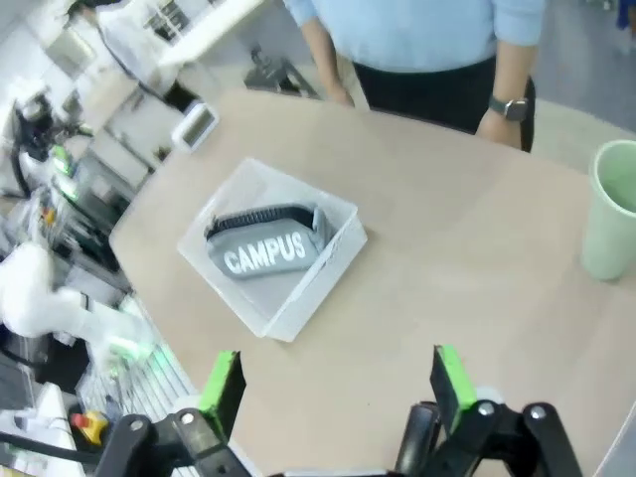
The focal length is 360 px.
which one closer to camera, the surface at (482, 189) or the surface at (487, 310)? The surface at (487, 310).
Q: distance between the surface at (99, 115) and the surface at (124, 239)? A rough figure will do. It's about 1.32 m.
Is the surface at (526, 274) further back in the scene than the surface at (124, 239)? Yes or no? no
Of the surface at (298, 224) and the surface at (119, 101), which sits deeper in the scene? The surface at (119, 101) is the more distant one.
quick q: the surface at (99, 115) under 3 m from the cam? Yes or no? yes
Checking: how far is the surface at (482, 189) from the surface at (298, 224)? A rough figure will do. approx 0.27 m
